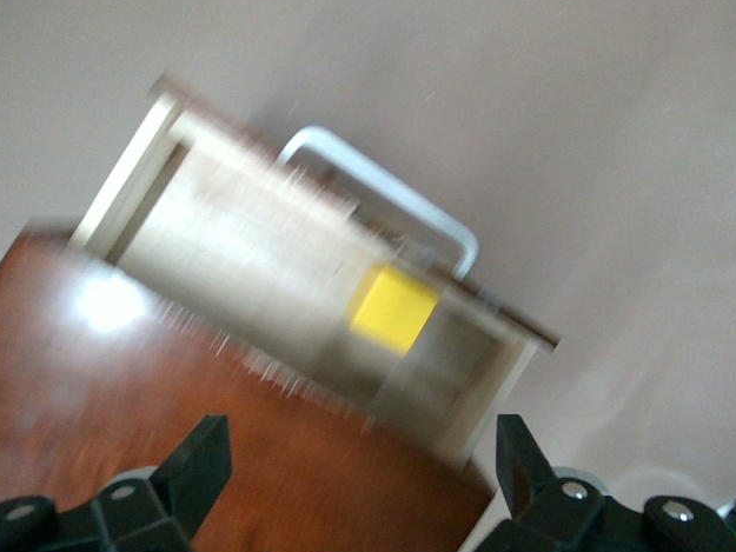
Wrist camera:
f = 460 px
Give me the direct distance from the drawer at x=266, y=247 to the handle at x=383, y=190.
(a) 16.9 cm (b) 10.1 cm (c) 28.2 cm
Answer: a
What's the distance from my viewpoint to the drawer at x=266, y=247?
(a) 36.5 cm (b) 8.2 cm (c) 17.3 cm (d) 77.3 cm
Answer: a
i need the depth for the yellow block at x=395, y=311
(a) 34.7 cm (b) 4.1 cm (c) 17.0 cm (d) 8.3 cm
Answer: a
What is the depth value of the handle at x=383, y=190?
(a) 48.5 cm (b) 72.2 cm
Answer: a
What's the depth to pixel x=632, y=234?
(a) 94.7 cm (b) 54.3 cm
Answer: b
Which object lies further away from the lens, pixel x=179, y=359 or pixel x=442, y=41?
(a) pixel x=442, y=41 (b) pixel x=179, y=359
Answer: a
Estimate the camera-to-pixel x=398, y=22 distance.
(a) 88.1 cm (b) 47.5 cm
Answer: b
